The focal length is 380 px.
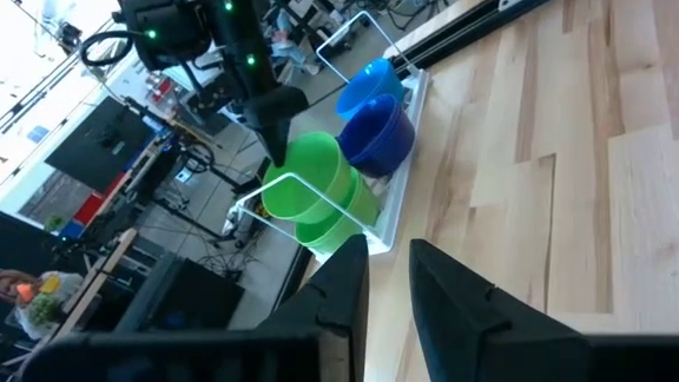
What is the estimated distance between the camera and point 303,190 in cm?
46.3

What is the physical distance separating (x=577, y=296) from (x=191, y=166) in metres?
3.460

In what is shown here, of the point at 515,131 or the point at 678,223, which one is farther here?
the point at 515,131

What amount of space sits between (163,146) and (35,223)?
1.702m

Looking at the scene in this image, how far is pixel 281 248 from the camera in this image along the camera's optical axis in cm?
274.8

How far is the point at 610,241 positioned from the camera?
0.879 ft

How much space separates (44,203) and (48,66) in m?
1.581

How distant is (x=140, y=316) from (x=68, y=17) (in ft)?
12.161

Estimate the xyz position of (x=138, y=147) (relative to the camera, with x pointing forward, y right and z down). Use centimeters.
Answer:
(299.0, -154.4, -33.2)

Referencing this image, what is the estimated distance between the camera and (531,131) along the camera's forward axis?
1.276ft

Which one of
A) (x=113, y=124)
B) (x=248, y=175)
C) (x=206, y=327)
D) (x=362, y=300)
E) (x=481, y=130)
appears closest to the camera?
(x=362, y=300)

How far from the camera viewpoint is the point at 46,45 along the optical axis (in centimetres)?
422.7

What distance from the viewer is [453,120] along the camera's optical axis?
50.6 centimetres

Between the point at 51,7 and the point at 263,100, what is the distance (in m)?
5.183

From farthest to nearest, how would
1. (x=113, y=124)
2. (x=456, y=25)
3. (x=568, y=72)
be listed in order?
(x=113, y=124) → (x=456, y=25) → (x=568, y=72)

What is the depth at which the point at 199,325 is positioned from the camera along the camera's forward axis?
253.9 centimetres

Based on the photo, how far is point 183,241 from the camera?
12.001 ft

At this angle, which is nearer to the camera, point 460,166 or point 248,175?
point 460,166

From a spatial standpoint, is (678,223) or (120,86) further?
(120,86)

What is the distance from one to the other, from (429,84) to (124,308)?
273.5 cm

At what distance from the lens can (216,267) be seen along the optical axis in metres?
3.086

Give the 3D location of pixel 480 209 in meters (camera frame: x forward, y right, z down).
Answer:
(0.383, 0.144, 0.019)

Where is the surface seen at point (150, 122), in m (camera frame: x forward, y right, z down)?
(3.073, -1.497, -0.548)
